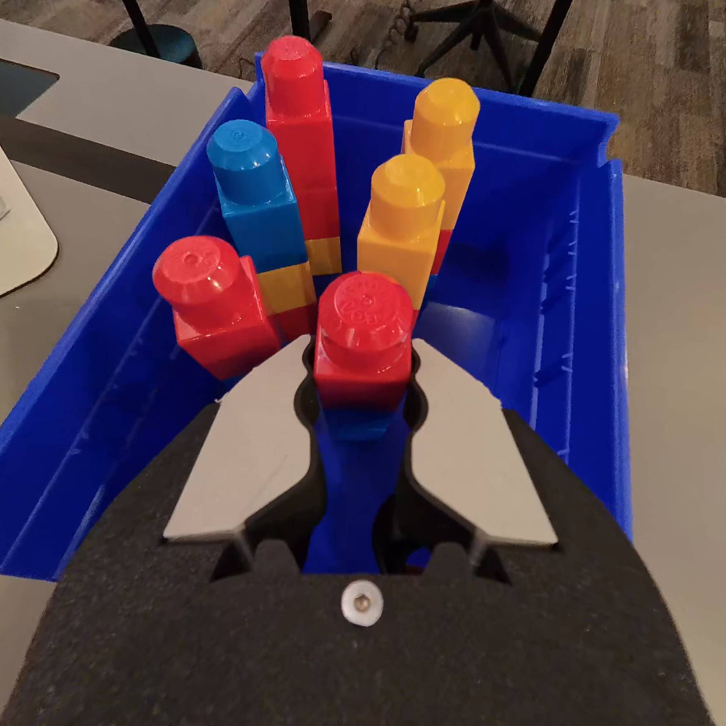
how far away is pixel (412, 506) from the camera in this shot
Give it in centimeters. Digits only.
7.1

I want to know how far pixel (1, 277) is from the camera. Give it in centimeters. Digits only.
25.7

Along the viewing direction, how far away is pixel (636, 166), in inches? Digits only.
54.3

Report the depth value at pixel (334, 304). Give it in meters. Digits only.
0.097

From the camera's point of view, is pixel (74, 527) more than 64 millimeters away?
yes

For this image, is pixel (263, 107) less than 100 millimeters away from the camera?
no

